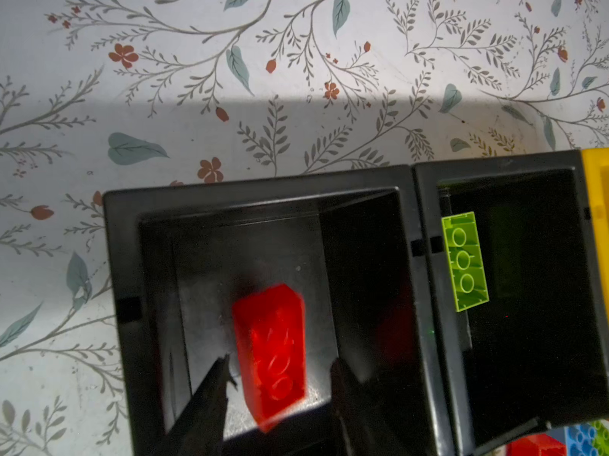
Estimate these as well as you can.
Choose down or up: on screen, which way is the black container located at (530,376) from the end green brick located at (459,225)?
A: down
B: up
A

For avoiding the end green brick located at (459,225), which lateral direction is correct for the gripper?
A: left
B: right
A

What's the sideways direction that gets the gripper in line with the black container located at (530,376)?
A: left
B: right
B

